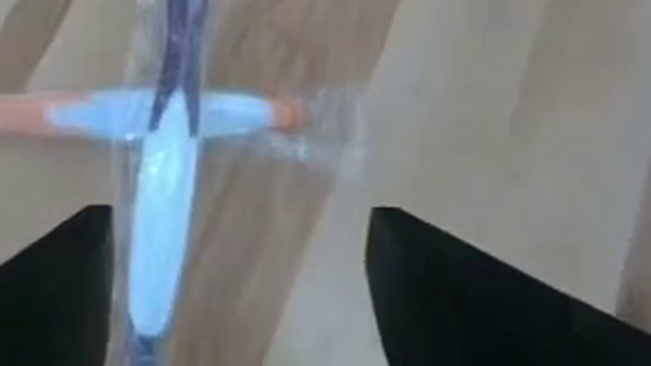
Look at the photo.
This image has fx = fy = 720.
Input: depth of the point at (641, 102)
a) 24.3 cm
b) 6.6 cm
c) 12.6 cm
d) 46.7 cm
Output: a) 24.3 cm
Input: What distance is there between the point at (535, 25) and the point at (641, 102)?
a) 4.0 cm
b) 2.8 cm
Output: a) 4.0 cm
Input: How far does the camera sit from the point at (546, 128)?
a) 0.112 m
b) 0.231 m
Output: b) 0.231 m
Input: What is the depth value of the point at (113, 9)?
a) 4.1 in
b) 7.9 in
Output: b) 7.9 in
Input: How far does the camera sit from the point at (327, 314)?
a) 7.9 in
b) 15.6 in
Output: a) 7.9 in
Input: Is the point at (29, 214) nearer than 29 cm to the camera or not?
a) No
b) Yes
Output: b) Yes
